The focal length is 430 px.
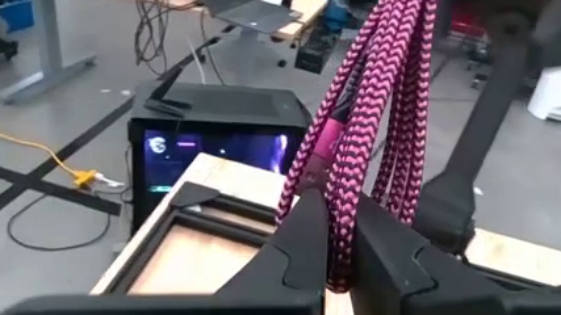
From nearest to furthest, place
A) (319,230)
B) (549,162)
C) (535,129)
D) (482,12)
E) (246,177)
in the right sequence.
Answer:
(319,230)
(482,12)
(246,177)
(549,162)
(535,129)

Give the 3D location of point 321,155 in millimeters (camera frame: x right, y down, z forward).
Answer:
(10, -1, 106)

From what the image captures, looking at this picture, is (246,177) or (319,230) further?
(246,177)

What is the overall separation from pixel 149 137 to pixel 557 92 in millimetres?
3350

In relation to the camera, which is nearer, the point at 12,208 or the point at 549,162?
the point at 12,208

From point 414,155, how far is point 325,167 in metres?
0.023

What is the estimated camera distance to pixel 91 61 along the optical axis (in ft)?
9.691

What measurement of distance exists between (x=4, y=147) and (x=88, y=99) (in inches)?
23.56

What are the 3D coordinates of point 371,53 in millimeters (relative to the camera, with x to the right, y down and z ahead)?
(22, -25, 99)

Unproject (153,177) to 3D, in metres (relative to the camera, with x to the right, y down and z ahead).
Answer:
(-0.395, 0.062, 1.343)

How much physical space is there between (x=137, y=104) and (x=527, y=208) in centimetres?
217.1

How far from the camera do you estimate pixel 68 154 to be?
210.3cm

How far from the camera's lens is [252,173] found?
2.544ft

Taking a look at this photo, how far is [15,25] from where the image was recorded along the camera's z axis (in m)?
2.993

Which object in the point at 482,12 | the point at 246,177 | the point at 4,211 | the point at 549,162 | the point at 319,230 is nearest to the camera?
the point at 319,230

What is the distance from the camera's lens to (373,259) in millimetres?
75

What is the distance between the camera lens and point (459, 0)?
0.211 m

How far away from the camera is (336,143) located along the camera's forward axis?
10.3 cm

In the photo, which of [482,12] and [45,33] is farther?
[45,33]

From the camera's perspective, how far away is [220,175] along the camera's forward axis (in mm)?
757

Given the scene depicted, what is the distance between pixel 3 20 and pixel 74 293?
209.8 centimetres

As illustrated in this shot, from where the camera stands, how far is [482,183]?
2497 millimetres

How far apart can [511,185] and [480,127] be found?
2.246 meters
